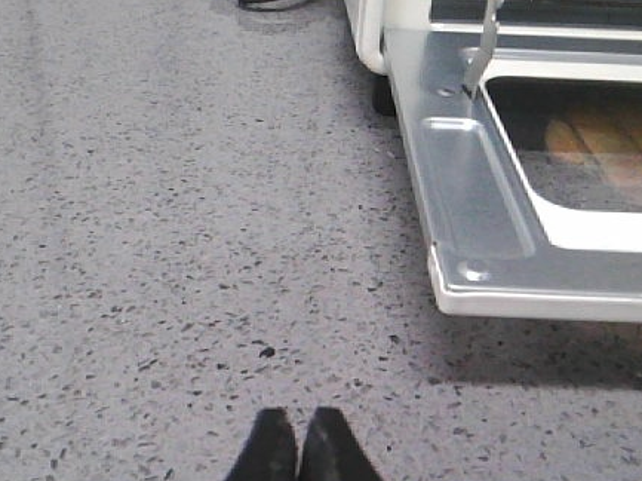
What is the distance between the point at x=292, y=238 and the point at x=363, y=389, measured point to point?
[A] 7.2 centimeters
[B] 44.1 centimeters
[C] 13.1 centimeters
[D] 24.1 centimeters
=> A
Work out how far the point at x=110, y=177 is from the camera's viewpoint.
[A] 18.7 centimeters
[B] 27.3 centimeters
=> B
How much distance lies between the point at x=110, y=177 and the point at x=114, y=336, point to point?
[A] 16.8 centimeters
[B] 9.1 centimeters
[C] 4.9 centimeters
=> B
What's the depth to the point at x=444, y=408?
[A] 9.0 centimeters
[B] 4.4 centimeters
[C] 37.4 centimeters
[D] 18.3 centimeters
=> D
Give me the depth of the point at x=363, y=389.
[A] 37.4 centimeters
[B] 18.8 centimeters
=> B
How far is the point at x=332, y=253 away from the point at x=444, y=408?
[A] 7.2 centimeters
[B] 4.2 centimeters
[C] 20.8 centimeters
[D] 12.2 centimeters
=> A
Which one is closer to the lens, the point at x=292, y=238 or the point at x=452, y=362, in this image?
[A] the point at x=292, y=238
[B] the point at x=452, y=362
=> B
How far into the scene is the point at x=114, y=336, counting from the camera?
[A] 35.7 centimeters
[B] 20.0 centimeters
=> B
